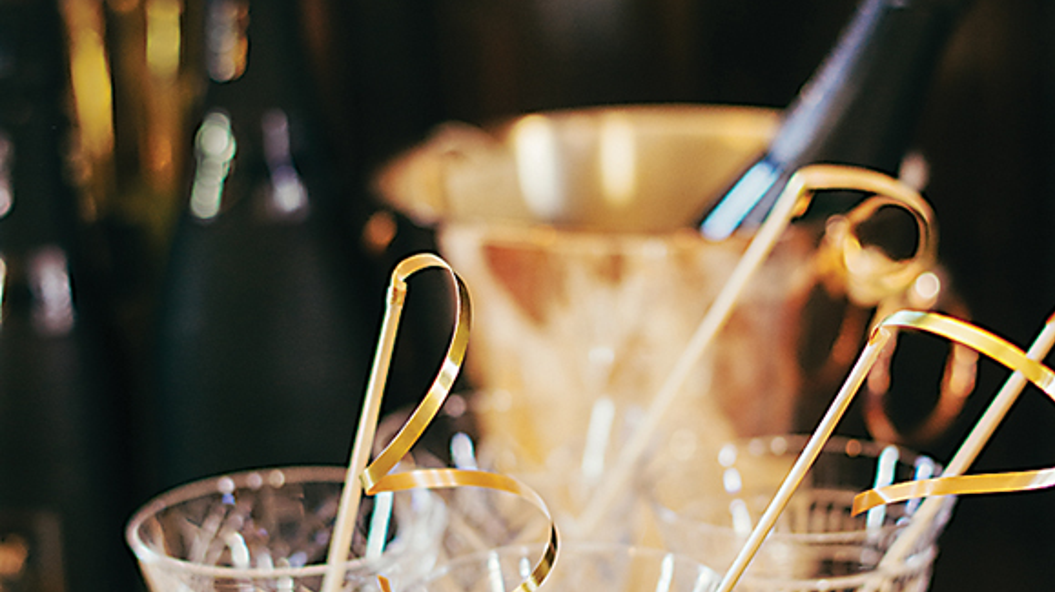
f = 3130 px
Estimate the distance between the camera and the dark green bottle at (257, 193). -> It's about 112.1 cm away.
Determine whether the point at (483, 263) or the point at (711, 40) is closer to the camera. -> Going with the point at (483, 263).
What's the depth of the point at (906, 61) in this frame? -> About 99.2 cm from the camera.
